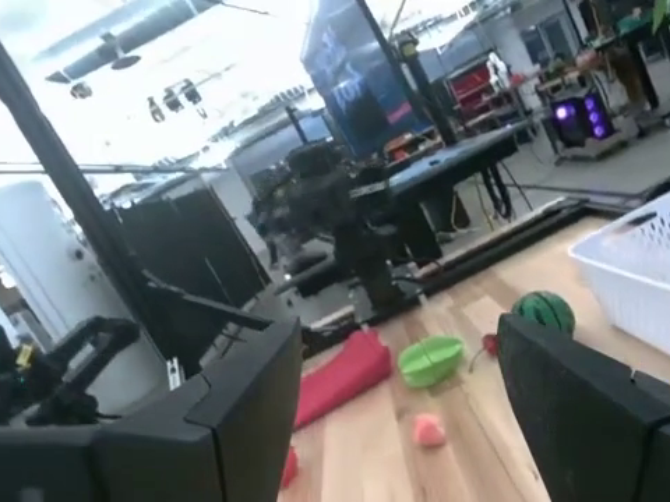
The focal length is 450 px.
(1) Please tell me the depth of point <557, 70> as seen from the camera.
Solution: 4.22 m
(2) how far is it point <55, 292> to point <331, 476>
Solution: 4.16 m
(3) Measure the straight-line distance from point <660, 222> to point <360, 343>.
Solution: 0.38 m
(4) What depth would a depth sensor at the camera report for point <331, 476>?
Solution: 0.44 m
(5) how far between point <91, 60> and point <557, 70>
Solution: 4.20 m
